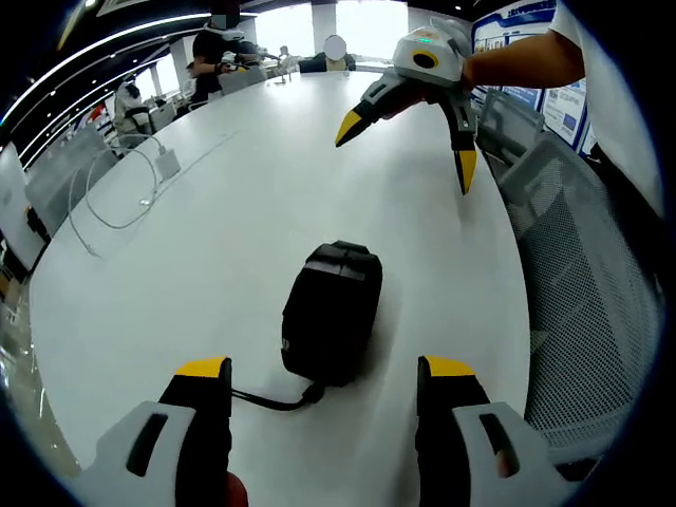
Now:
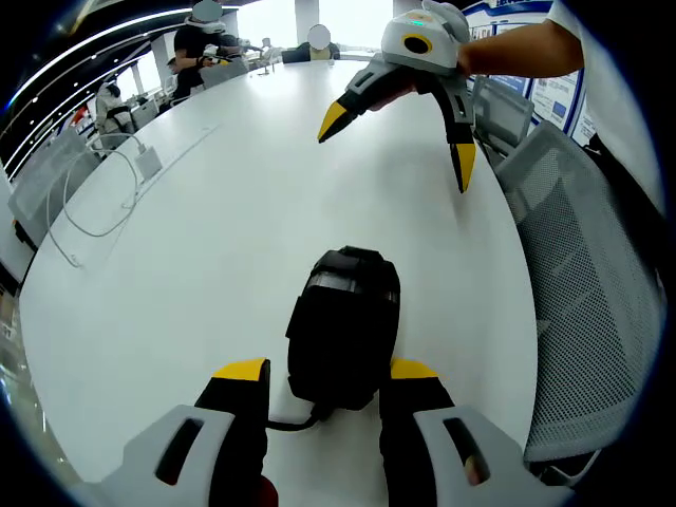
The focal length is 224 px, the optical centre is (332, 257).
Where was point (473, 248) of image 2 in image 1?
[476, 253]
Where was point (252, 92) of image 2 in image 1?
[270, 100]
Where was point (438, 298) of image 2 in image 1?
[439, 298]
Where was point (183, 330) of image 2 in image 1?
[195, 317]
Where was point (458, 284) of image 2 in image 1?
[459, 286]
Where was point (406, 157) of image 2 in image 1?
[415, 167]
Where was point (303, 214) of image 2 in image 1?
[315, 217]
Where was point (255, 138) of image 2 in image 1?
[272, 145]
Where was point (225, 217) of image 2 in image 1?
[242, 216]
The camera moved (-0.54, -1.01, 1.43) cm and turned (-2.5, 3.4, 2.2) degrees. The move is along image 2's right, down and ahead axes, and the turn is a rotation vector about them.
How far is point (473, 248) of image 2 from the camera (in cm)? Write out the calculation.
In image 1: (476, 253)
Lens distortion: too large to triangulate
Depth by eye ~ 20.5 cm
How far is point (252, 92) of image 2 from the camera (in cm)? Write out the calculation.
In image 1: (270, 100)
Lens distortion: too large to triangulate
Depth by eye ~ 59.1 cm
